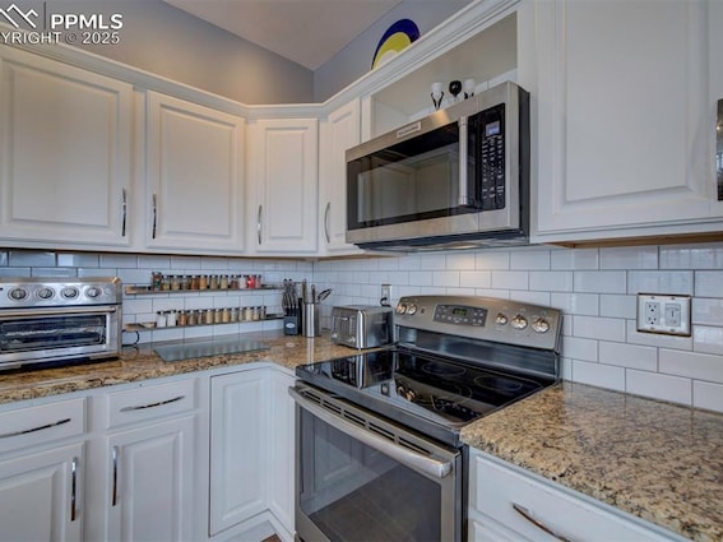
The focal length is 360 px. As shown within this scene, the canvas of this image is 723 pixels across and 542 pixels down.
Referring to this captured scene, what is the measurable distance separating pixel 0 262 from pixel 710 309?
2.66 m

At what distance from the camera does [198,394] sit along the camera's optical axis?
154cm

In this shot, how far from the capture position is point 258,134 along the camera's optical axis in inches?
81.4

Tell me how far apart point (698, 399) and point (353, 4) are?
7.91ft

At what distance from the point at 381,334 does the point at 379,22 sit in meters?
1.90

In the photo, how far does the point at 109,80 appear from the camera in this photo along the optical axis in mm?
1633

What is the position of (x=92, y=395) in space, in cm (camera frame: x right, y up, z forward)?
(-98, -46, 132)

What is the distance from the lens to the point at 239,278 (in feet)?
7.58

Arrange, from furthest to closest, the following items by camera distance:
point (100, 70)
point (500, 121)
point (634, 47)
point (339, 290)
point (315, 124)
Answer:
point (339, 290), point (315, 124), point (100, 70), point (500, 121), point (634, 47)

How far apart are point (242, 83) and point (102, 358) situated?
1854 millimetres

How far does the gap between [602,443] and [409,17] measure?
218cm

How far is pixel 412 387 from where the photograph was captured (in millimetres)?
1223

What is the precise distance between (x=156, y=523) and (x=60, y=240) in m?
1.22

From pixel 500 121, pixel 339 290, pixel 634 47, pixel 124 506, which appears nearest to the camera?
pixel 634 47

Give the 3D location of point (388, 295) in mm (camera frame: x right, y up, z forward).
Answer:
(155, -138, 2014)

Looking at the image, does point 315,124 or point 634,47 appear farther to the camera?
point 315,124

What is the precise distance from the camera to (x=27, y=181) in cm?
147

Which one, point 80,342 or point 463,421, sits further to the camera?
point 80,342

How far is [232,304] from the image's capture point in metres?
2.30

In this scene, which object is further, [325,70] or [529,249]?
[325,70]

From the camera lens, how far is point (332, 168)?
1938 millimetres

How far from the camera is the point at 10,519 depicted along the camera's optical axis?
1.17 m

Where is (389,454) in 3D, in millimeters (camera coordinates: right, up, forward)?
(78, -503, 971)
